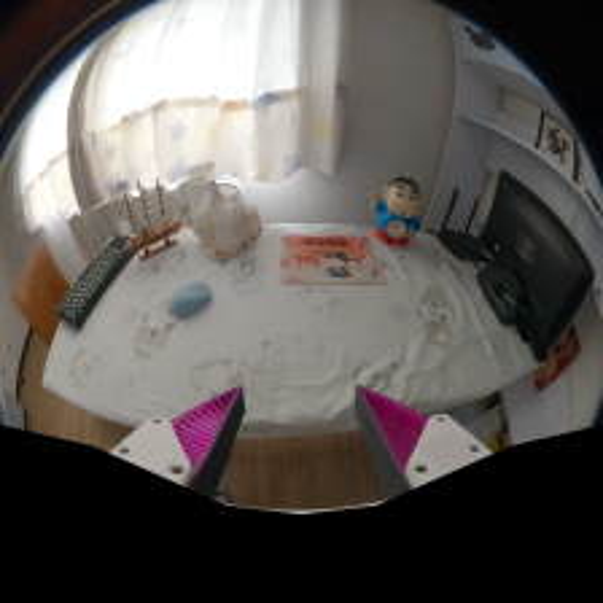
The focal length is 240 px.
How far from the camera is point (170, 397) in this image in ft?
1.101

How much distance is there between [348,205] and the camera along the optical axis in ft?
2.975

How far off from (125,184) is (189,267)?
2.077 feet

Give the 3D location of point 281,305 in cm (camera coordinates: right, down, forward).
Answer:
(-4.3, 1.0, 49.8)

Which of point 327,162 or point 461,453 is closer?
point 461,453

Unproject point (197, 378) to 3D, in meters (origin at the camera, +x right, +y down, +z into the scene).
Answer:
(-0.182, 0.136, 0.369)

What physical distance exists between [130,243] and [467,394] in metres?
0.900

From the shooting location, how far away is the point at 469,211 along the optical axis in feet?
2.811

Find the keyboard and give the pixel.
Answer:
(98, 281)

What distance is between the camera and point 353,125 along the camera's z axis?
63.3 centimetres

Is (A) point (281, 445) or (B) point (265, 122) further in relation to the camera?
(A) point (281, 445)

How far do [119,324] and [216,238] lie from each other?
1.057ft

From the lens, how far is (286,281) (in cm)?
54.6

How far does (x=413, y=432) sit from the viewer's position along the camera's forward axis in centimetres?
8.9

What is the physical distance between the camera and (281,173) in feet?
2.230

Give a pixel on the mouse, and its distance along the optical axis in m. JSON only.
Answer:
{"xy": [189, 302], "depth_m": 0.445}

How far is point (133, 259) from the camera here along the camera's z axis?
0.558 m

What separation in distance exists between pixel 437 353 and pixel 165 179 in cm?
97.7

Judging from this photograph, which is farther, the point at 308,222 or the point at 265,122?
the point at 308,222
